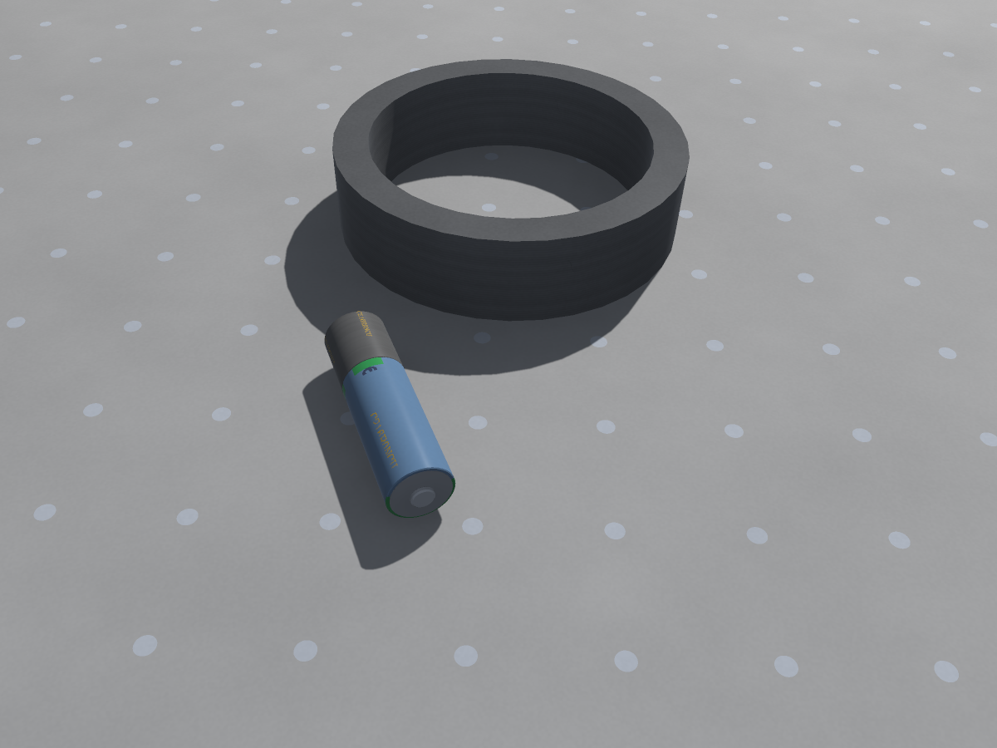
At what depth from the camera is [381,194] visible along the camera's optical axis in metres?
0.225

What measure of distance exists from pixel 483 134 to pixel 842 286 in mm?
117

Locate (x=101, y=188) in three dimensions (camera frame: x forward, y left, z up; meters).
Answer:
(0.268, 0.115, 0.054)

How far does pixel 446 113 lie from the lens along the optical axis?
10.95 inches

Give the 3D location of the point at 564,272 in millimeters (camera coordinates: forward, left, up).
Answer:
(221, -16, 24)

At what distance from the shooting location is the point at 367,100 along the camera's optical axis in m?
0.260

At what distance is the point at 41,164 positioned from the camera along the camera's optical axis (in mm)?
276

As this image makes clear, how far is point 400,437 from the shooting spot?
181 millimetres

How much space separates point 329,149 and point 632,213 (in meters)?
0.111

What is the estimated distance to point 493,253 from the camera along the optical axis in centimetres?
21.5

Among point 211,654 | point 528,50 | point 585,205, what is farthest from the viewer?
point 528,50

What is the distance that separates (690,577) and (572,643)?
0.090ft

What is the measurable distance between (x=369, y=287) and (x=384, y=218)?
2.2 cm

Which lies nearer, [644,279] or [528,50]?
[644,279]

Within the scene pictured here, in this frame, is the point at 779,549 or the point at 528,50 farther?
the point at 528,50

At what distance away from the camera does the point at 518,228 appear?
216mm

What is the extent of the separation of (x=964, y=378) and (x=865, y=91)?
0.146m

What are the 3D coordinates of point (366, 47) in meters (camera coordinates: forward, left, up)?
(0.339, 0.048, 0.120)

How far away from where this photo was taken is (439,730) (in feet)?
0.502

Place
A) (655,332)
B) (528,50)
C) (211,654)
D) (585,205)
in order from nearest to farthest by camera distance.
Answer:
(211,654), (655,332), (585,205), (528,50)

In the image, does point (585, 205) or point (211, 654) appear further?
point (585, 205)

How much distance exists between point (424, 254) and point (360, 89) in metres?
0.120

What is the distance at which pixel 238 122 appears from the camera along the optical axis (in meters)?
0.297
